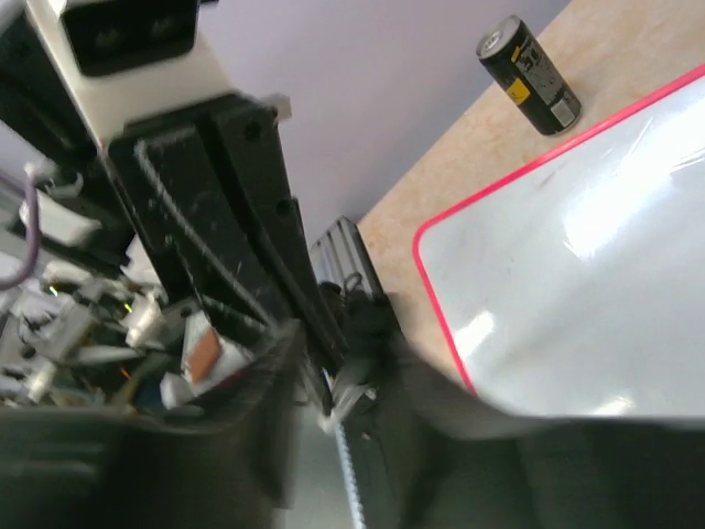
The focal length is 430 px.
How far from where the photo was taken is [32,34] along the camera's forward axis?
0.177 metres

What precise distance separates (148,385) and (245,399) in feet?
10.396

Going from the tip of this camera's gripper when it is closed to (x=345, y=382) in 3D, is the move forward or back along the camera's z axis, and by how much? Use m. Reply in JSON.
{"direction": "forward", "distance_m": 0.022}

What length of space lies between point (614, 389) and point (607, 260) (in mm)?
88

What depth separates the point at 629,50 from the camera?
517 millimetres

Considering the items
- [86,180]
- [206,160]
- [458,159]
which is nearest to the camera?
[206,160]

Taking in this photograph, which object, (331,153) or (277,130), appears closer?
(277,130)

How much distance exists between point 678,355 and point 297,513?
0.493m

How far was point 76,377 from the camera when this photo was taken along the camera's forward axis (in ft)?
9.570

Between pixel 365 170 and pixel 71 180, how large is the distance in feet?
1.936

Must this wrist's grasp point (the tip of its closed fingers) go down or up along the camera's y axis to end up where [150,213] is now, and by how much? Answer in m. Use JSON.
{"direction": "up", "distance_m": 0.042}

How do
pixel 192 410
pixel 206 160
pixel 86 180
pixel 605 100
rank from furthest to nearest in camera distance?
pixel 605 100 → pixel 86 180 → pixel 206 160 → pixel 192 410

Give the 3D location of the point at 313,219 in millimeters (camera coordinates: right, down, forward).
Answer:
(-76, -94, 845)

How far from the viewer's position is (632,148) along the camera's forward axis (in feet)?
0.874

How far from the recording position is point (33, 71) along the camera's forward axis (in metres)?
0.186

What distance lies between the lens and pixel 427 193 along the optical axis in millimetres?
686

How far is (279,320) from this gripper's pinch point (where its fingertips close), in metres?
0.032

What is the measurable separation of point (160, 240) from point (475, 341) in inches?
9.92

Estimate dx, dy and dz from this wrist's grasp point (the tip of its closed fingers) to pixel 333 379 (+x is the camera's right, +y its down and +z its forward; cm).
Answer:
(-0.4, 2.4, 2.3)

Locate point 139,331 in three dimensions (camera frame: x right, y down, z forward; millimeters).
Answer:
(-687, 203, 1383)

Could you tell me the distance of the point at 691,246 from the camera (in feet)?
0.785

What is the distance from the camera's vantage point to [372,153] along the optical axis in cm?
78.3

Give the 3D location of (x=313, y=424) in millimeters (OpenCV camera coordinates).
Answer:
(-57, 227, 625)

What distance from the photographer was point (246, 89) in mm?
674

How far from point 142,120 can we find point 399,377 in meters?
0.137

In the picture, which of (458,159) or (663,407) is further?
(458,159)

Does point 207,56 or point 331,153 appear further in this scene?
point 331,153
